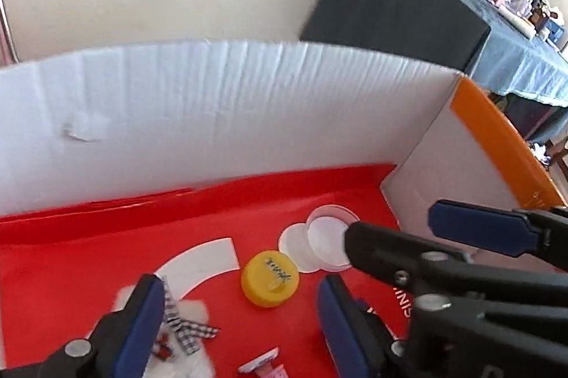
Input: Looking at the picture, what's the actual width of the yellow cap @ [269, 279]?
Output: 3.1 centimetres
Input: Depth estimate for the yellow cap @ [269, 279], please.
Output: 17.8 centimetres
